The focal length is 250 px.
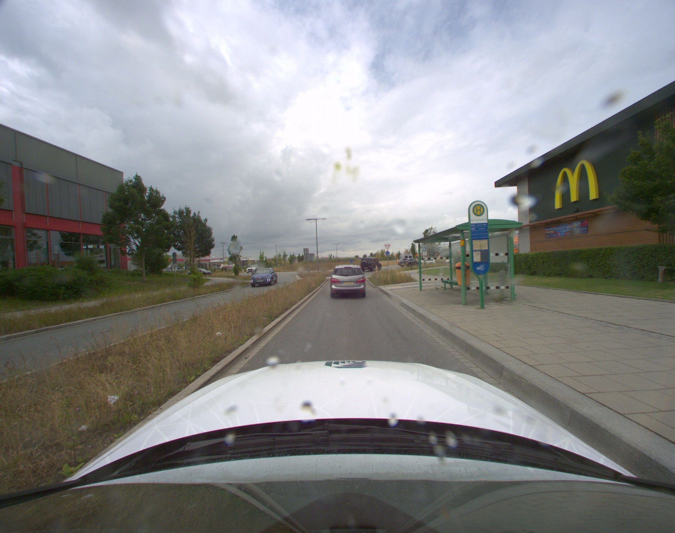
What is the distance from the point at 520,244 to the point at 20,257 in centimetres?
4266

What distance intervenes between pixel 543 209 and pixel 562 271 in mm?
12194

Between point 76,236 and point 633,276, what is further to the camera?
point 76,236

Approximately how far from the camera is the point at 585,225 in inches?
725

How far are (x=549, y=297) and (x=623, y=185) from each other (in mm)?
5130

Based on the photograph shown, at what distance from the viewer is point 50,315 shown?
8.16m

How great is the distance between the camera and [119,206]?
782 inches

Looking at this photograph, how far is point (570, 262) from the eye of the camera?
12803 millimetres

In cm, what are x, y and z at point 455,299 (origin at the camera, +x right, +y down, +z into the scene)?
(395, 118, 883)

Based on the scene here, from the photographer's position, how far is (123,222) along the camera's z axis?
72.5 ft

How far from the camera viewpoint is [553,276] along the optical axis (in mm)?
13837

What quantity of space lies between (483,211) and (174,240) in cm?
3014

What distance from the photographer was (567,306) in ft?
21.1

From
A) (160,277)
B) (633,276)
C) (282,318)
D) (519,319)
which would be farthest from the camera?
(160,277)

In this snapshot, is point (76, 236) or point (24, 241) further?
point (76, 236)

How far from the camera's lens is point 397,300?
10.2 meters

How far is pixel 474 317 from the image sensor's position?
5976 millimetres

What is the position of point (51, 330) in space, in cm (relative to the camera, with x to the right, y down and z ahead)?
(-891, 197, 774)

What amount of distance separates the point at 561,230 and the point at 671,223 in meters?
13.7

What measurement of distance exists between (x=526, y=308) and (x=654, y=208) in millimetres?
6482

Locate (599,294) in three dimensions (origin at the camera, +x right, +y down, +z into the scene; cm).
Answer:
(793, 89, 779)

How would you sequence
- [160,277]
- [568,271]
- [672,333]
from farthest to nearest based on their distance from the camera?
[160,277] → [568,271] → [672,333]

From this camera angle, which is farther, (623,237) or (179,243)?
(179,243)
